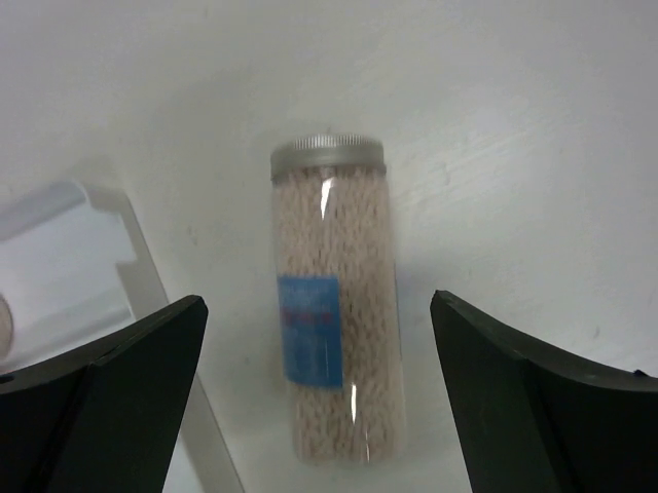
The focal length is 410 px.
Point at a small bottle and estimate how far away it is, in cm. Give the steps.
Position in the image: (332, 215)
Opposite edges: (326, 135), (349, 460)
Apparent size = √((349 - 326)² + (460 - 135)²) = 326 px
Actual size ≈ 14.7 cm
Distance from the camera = focal length · actual size / apparent size = 410 · 14.7 / 326 = 18.5 cm
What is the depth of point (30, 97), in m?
0.265
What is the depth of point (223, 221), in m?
0.245
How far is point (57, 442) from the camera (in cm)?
6.9
